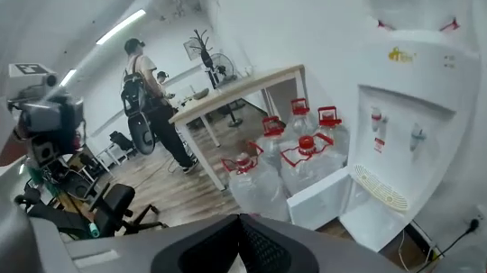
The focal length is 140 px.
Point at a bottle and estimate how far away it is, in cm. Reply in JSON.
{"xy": [255, 185], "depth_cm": 59.3}
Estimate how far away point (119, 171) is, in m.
3.260
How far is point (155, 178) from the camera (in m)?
1.948
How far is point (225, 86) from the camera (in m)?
0.969
